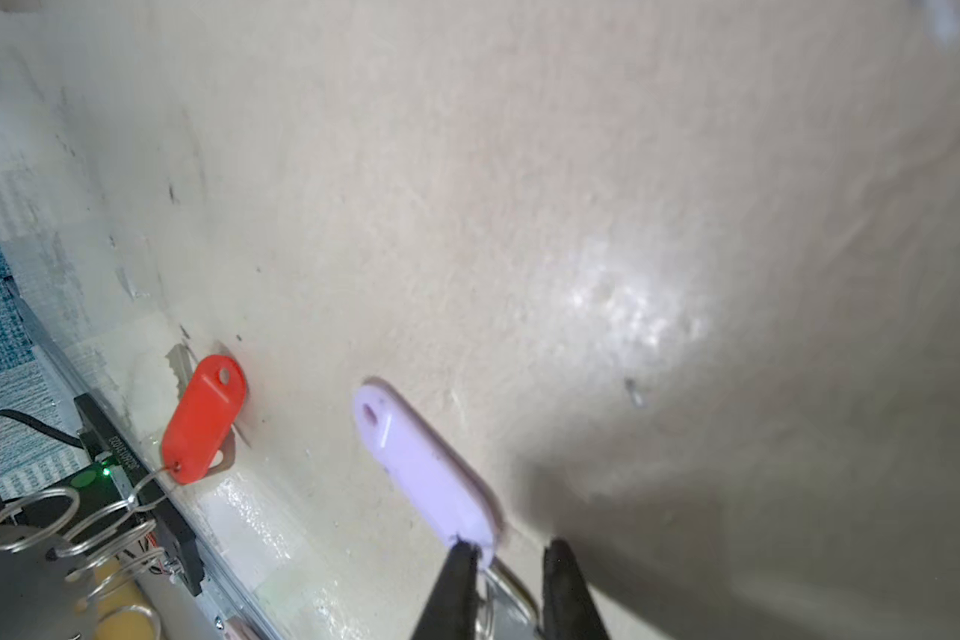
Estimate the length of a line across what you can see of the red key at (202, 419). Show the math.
True size: about 2.2 cm
Endpoints: (178, 407), (228, 432)
Apparent size = sqrt((228 - 178)^2 + (432 - 407)^2) = 56 px
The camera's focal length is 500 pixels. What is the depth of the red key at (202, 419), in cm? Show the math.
Distance = focal length * true size / apparent size = 500 * 2.2 / 56 = 19.6 cm
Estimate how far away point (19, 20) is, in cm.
20.4
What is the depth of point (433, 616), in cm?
7.4
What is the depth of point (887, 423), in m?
0.057
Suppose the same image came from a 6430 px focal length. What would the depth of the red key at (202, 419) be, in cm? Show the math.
Distance = focal length * true size / apparent size = 6430 * 2.2 / 56 = 252.6 cm
